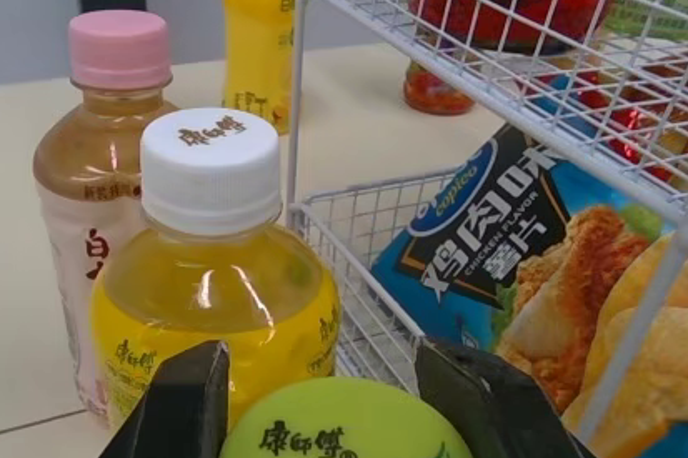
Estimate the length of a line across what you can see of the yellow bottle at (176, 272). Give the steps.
Physical size ≈ 5.2 cm
Edges: (97, 285), (309, 251)
Size in pixels = sqrt((309 - 97)^2 + (285 - 251)^2) = 215 px
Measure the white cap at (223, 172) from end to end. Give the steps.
Physical size ≈ 2.9 cm
Edges: (142, 172), (279, 172)
Size in pixels = 279 - 142 = 137 px
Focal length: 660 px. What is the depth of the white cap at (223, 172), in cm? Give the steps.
Depth = focal length * physical size / size in pixels = 660 * 2.9 / 137 = 14.0 cm
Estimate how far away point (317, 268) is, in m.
0.159
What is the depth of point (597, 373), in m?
0.201
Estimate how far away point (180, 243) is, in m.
0.143
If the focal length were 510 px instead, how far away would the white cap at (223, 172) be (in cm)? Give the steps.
Depth = focal length * physical size / size in pixels = 510 * 2.9 / 137 = 10.8 cm
